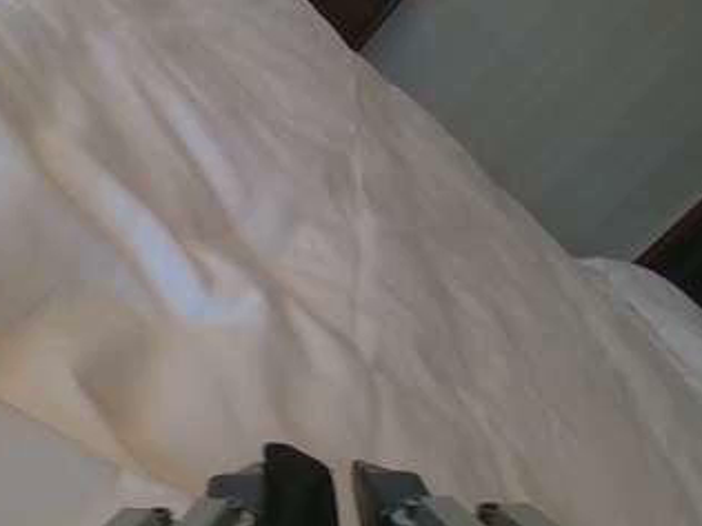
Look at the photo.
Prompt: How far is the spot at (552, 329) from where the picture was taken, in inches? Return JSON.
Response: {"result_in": 33.2}

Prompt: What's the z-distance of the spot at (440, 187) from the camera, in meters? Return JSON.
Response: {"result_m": 1.018}

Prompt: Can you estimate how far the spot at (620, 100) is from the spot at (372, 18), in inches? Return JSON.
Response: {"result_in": 47.3}

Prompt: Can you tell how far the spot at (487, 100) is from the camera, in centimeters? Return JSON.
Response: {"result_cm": 363.4}

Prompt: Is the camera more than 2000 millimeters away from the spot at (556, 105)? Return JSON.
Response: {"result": true}

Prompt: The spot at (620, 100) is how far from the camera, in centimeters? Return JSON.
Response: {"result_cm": 366.0}

